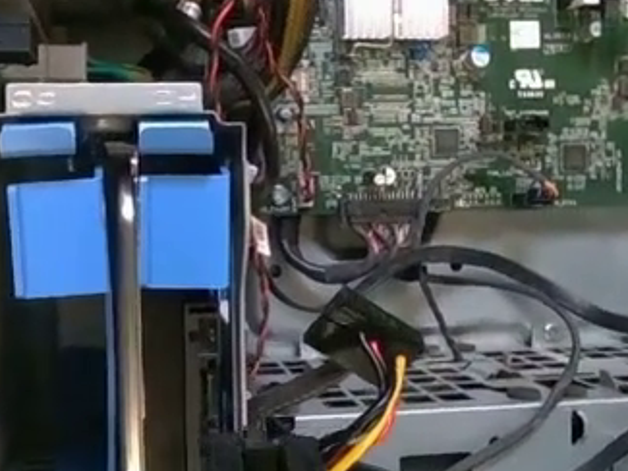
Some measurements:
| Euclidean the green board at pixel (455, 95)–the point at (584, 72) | 2.4 inches |
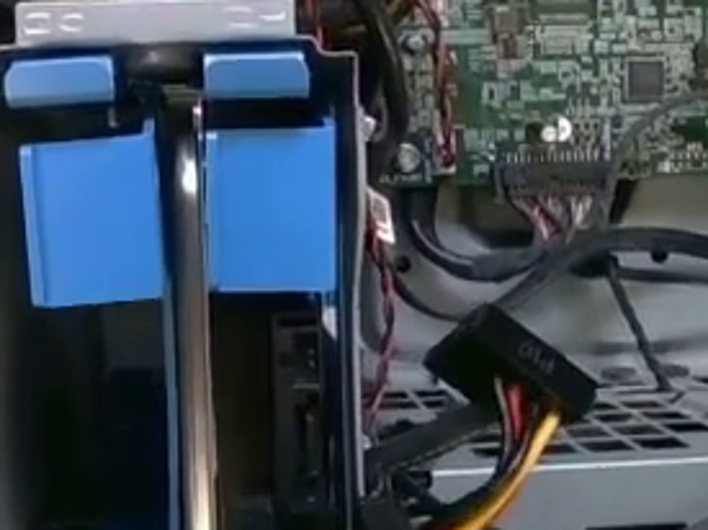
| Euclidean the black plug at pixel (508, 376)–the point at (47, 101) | 3.3 inches |
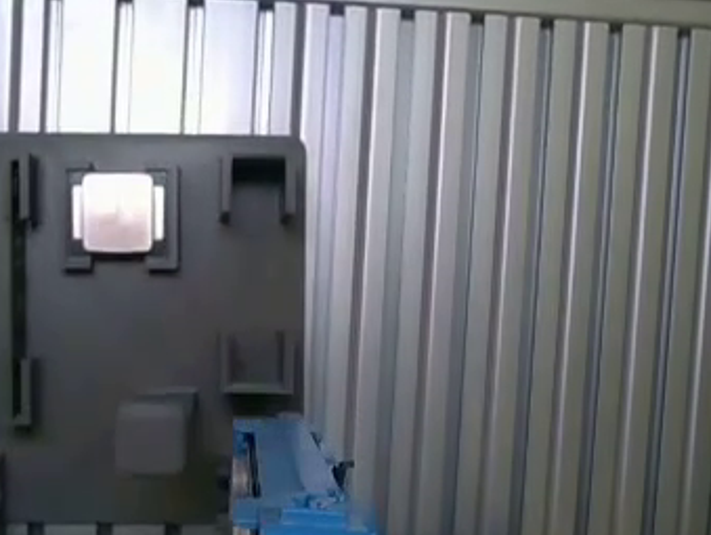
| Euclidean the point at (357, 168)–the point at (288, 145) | 1.6 inches |
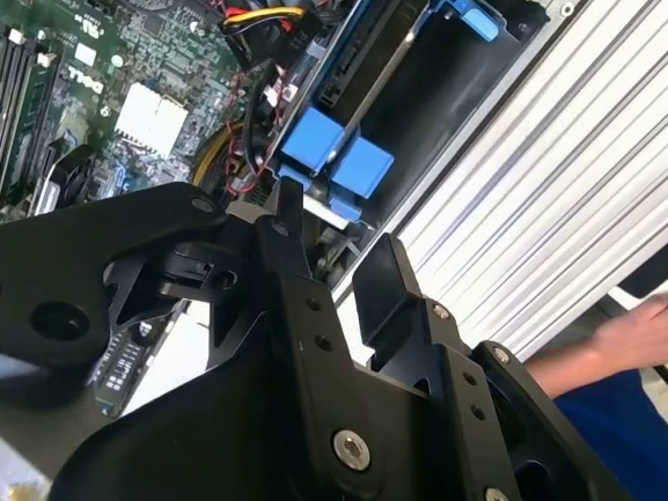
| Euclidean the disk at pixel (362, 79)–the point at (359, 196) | 2.4 inches |
